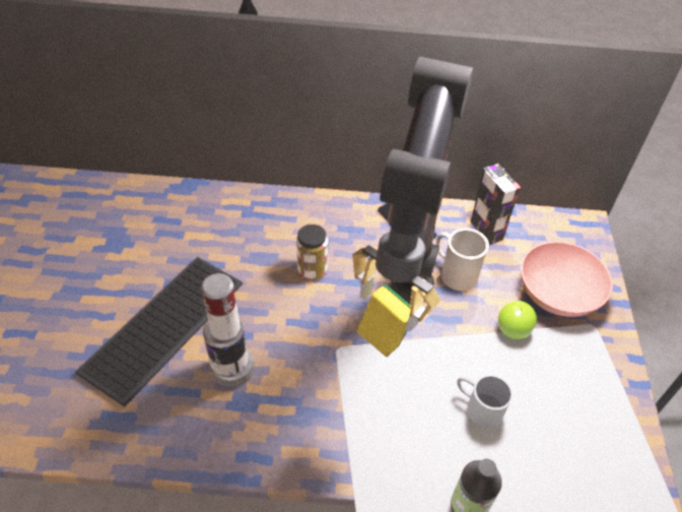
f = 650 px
the can at pixel column 220, row 306 vs the surface at column 111, row 339 nearer camera = The can at pixel column 220, row 306.
the surface at column 488, row 389 vs the bowl at pixel column 565, row 278 nearer camera = The surface at column 488, row 389.
the jar at pixel column 312, row 252 vs the surface at column 244, row 3 nearer camera = The jar at pixel column 312, row 252.
the surface at column 175, row 349 z-depth = 1.33 meters.
distance from the surface at column 175, row 349 to the surface at column 111, row 339 = 0.13 meters.
the surface at column 124, row 86 z-depth = 1.47 meters.
